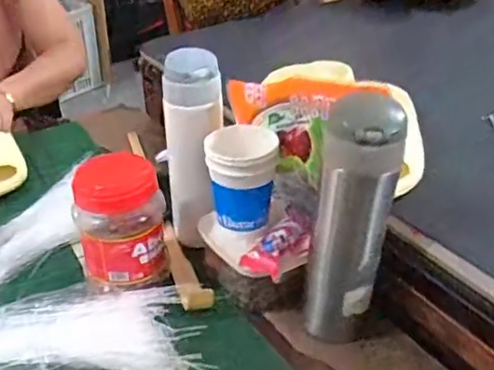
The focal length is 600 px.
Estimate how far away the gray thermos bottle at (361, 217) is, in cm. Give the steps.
Opposite edges: (369, 91), (340, 343)
True size ≈ 22.6 cm
Size in pixels = √((369 - 340)² + (343 - 91)²) = 254 px
Distance from the camera = focal length × true size / size in pixels = 600 × 22.6 / 254 = 53.4 cm
